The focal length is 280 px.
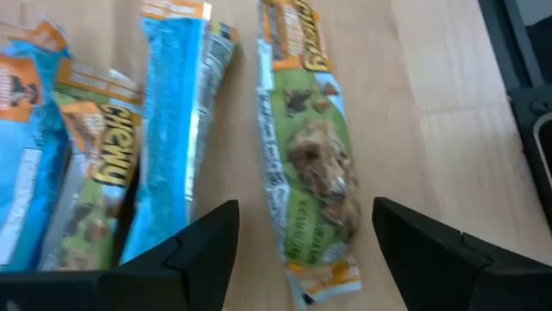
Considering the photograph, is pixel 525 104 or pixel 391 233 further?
pixel 525 104

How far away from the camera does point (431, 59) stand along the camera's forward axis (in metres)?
0.122

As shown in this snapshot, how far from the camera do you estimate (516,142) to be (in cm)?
11.4

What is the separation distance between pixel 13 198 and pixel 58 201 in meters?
0.013

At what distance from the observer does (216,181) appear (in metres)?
0.113

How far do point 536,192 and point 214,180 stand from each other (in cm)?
12.9

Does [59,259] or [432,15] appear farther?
[432,15]

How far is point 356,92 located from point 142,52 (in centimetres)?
9.7

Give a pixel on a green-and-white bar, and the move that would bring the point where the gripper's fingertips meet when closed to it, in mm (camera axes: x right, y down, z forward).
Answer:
[312,155], offset (1, -20, -17)

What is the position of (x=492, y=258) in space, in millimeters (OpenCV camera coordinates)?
(47, 22, 60)

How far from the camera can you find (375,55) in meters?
0.123

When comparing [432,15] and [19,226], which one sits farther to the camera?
[432,15]

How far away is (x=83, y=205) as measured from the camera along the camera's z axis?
3.54 inches

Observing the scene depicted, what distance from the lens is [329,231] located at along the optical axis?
0.300ft

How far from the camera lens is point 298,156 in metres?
0.092

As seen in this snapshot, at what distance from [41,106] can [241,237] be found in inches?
3.47

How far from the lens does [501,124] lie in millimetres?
116

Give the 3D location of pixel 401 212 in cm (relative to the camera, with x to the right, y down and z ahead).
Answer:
(4.0, 1.7, 9.0)
